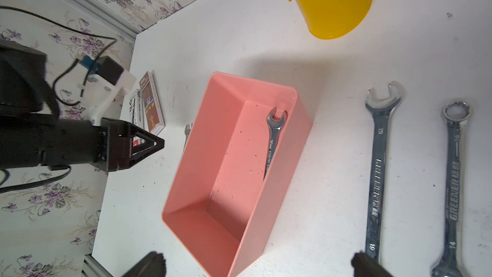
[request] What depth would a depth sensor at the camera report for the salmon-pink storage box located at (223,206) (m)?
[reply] 0.352
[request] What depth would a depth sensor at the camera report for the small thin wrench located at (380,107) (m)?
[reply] 0.241
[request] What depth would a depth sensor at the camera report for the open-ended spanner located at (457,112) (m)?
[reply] 0.205
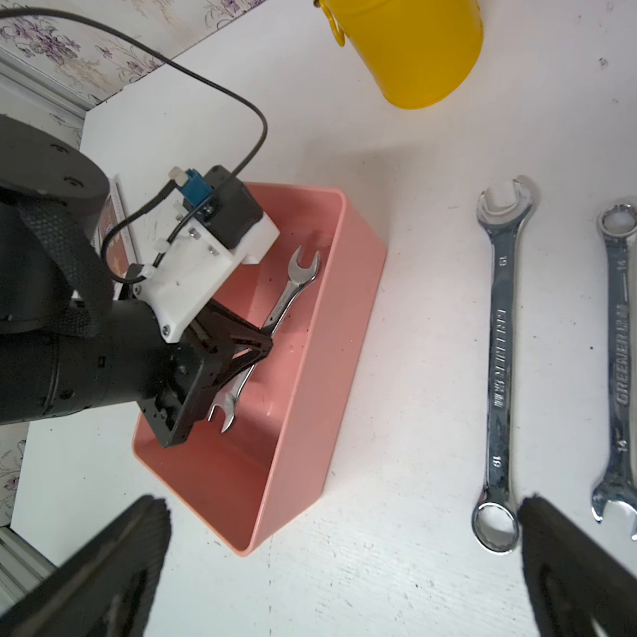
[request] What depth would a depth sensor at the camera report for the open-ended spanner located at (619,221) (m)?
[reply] 0.228
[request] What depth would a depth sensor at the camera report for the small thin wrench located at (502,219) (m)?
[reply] 0.260
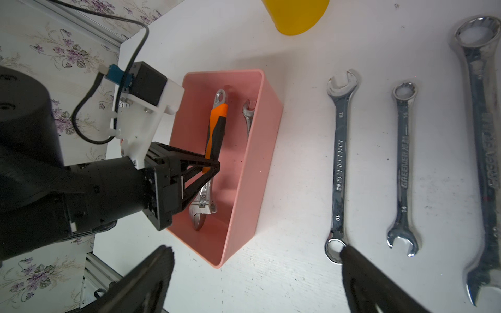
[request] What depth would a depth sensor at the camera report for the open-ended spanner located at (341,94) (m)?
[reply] 0.236
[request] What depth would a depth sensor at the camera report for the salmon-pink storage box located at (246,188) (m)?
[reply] 0.227
